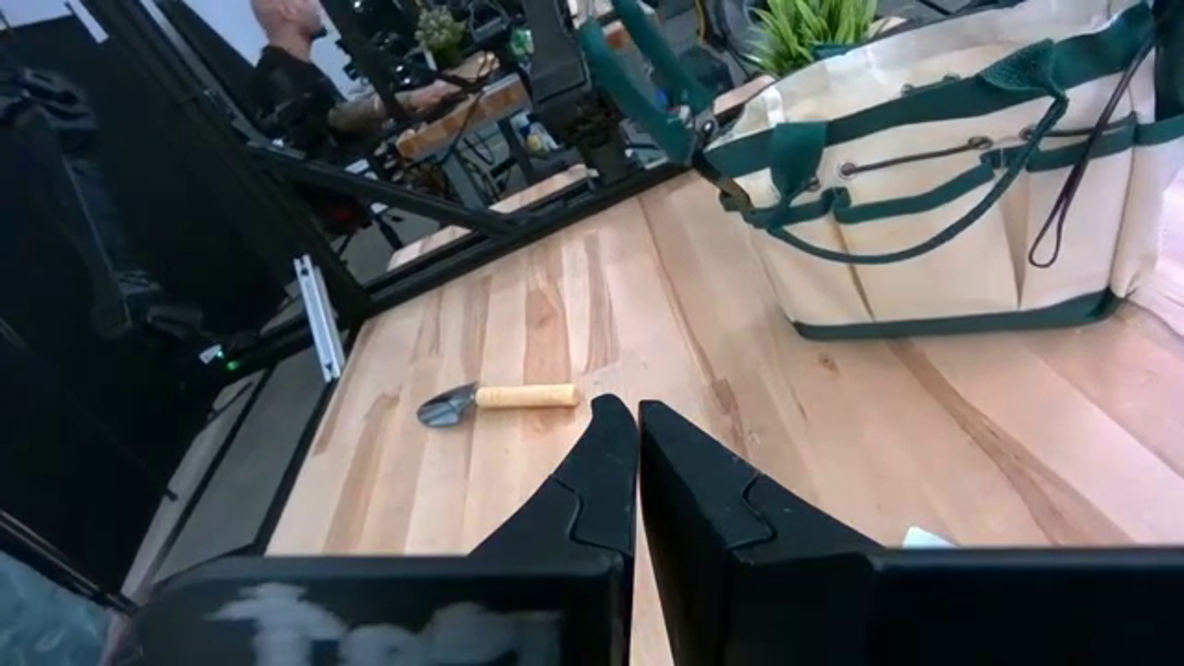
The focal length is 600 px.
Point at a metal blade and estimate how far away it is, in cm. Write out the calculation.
Position in the image: (441, 413)
Opposite edges: (422, 422), (474, 396)
Span in the image = √((474 - 422)² + (422 - 396)²) = 58 px
Real span ≈ 5.1 cm
Distance = focal length · real span / span in the image = 600 · 5.1 / 58 = 52.8 cm
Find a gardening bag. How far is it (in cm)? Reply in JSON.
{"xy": [907, 156], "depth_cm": 27.8}
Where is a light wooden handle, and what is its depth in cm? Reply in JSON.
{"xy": [494, 396], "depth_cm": 47.8}
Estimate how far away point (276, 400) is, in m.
2.780
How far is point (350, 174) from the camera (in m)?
0.661
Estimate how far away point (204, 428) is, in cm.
286.0
